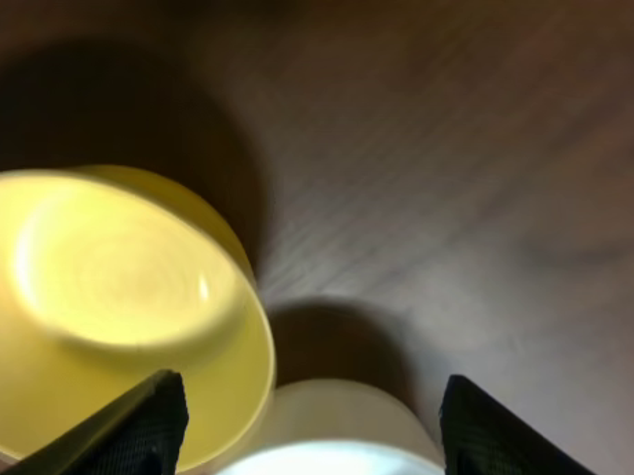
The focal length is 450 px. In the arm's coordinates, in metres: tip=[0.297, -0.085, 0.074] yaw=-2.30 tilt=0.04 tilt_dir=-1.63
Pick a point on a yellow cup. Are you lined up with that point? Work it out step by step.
Yellow cup: at (68, 287)
Going straight down, the gripper lands at: (301, 247)
Gap right in the picture ≈ -0.093 m
Gap up in the picture ≈ -0.016 m
Picture right, in the arm's axes = (cos(yaw), sin(yaw)) = (cos(-2.30), sin(-2.30)) = (-0.666, -0.746)
Picture up, in the arm's axes = (-sin(yaw), cos(yaw)) = (0.746, -0.666)
Move = gap right * picture right + gap up * picture up = -0.093 * (-0.666, -0.746) + (-0.016) * (0.746, -0.666) = (0.050, 0.080) m
Target = tip + move = (0.297, -0.085) + (0.050, 0.080) = (0.347, -0.005) m
Length of the move = sqrt(0.050^2 + 0.080^2) = 0.094 m
Lined up (within 0.02 m)? 0.094 >= 0.02, so no
